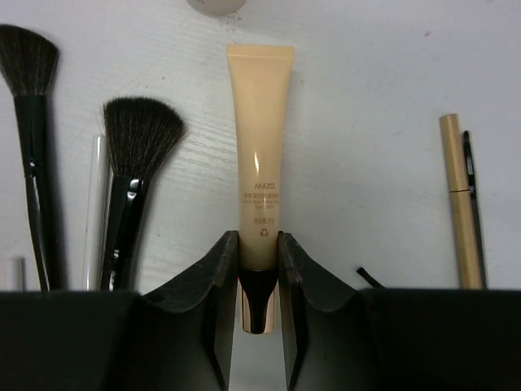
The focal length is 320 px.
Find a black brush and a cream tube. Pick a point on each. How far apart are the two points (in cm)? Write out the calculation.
Black brush: pixel (28, 56), depth ≈ 15.0 cm
Cream tube: pixel (259, 68), depth ≈ 15.0 cm
Offset in the image plane ≈ 11.0 cm
Depth offset = 15.0 - 15.0 = 0.0 cm
Total distance = √(offset in the image plane² + depth offset²) = √(11.0² + 0.0²) = 11.0 cm
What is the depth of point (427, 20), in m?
0.166
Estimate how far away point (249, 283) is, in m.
0.146
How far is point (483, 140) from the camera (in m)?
0.170
